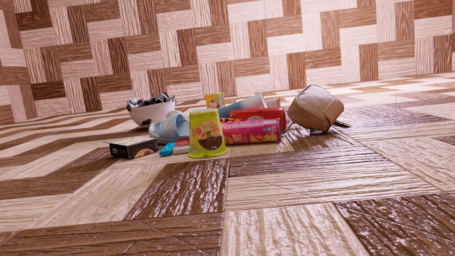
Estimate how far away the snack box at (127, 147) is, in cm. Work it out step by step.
Edge pixels: (110, 152), (158, 144)
Real size parallel to the image plane ≈ 14.8 cm
Size in pixels = √((158 - 110)² + (152 - 144)²) = 49 px
Focal length ≈ 330 px
Distance = focal length · real size / size in pixels = 330 · 14.8 / 49 = 99.7 cm
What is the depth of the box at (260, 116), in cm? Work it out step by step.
Edge pixels: (230, 111), (289, 127)
Real size parallel to the image plane ≈ 20.2 cm
Size in pixels = √((289 - 230)² + (127 - 111)²) = 61 px
Distance = focal length · real size / size in pixels = 330 · 20.2 / 61 = 109.3 cm
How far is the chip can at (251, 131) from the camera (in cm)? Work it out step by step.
Edge pixels: (222, 133), (280, 129)
Real size parallel to the image plane ≈ 17.3 cm
Size in pixels = √((280 - 222)² + (133 - 129)²) = 58 px
Distance = focal length · real size / size in pixels = 330 · 17.3 / 58 = 98.4 cm
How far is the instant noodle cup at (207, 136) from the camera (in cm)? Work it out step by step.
Edge pixels: (207, 108), (207, 157)
Real size parallel to the image plane ≈ 13.6 cm
Size in pixels = 157 - 108 = 49 px
Distance = focal length · real size / size in pixels = 330 · 13.6 / 49 = 91.6 cm
